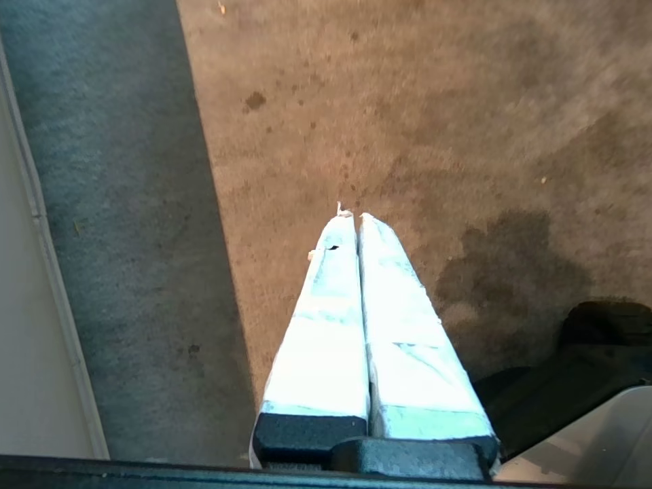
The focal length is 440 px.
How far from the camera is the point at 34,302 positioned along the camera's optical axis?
360 mm

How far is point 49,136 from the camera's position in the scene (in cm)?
53.4

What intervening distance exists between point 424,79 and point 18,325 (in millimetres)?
480

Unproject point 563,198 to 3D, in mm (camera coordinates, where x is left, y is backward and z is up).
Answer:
(-291, -547, 56)

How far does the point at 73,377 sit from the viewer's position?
0.41 m

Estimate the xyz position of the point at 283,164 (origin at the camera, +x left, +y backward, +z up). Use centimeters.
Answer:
(5.3, -54.2, 9.7)

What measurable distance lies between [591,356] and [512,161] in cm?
25.6

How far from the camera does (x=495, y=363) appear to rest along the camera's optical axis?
582 mm

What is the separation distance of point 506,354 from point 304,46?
0.46 meters

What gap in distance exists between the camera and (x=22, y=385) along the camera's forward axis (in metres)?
0.32

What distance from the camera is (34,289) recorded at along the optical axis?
367 mm

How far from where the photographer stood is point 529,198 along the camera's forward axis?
0.55 metres

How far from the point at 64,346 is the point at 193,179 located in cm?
24.1

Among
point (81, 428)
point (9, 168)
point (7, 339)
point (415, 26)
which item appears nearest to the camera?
point (7, 339)

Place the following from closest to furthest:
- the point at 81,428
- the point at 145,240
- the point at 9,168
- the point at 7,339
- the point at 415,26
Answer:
the point at 7,339
the point at 9,168
the point at 81,428
the point at 415,26
the point at 145,240

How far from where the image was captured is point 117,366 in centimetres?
58.3

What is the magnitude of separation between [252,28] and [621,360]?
19.73 inches

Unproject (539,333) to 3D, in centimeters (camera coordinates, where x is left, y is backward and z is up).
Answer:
(-27.8, -57.5, -11.6)

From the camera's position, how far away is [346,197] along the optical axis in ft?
1.80

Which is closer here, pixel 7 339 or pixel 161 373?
pixel 7 339

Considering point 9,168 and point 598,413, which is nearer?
point 598,413

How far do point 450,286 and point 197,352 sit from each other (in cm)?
34.4
